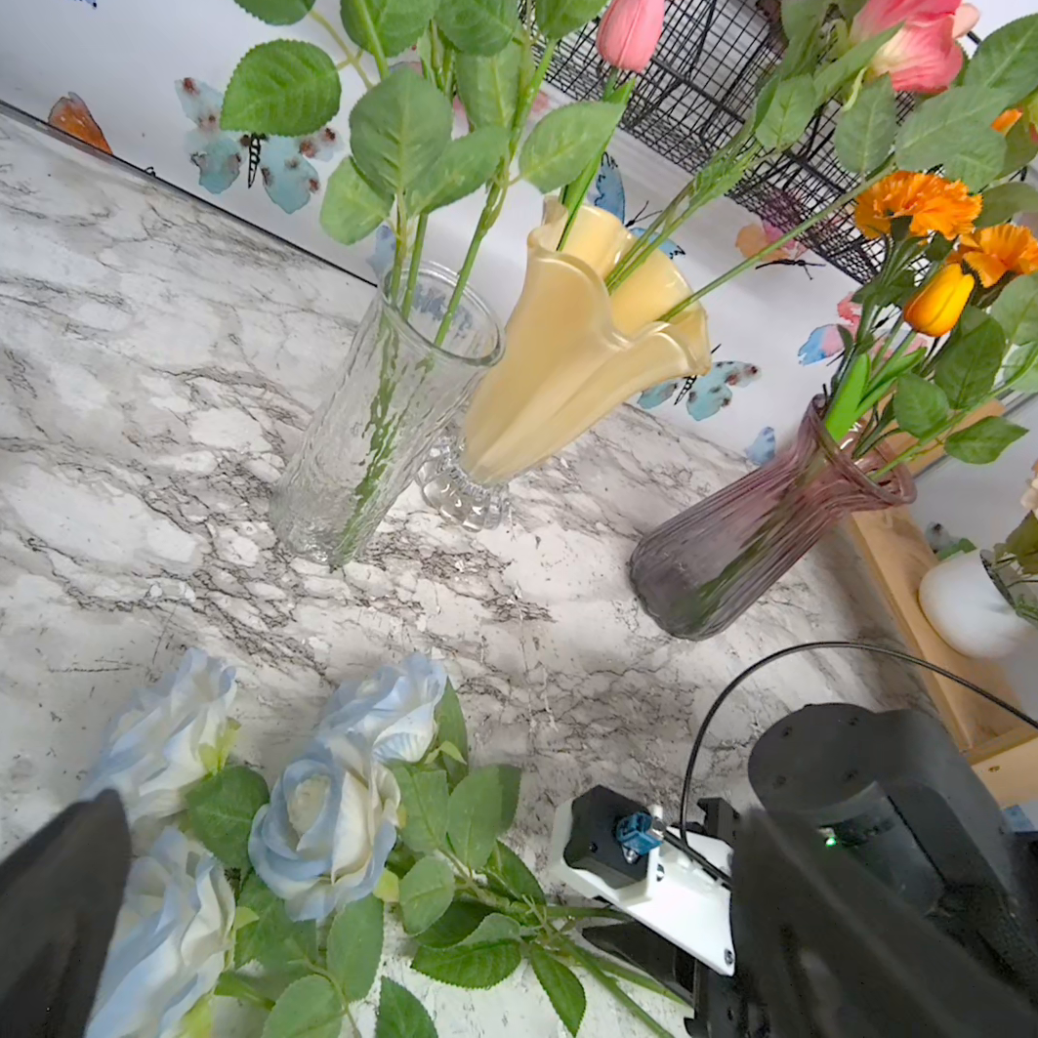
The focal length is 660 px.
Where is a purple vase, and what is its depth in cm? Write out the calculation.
Position in the image: (703, 567)
Endpoints: (654, 617), (852, 459)
Size in the image = √((852 - 654)² + (617 - 459)²) = 253 px
Physical size ≈ 19.7 cm
Depth = focal length · physical size / size in the image = 660 · 19.7 / 253 = 51.4 cm
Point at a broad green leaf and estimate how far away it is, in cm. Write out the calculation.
Position in the image: (286, 88)
Endpoints: (228, 87), (340, 87)
Size in the image = 340 - 228 = 112 px
Physical size ≈ 4.4 cm
Depth = focal length · physical size / size in the image = 660 · 4.4 / 112 = 25.9 cm
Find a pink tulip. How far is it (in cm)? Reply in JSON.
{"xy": [631, 22], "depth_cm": 36.9}
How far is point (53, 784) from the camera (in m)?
0.315
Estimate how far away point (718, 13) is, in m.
0.555
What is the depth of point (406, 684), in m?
0.354
